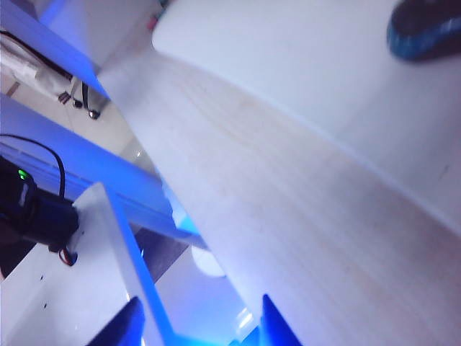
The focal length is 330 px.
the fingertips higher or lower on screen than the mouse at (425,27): lower
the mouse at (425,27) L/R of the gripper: right
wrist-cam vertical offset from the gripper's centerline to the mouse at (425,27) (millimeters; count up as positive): 52
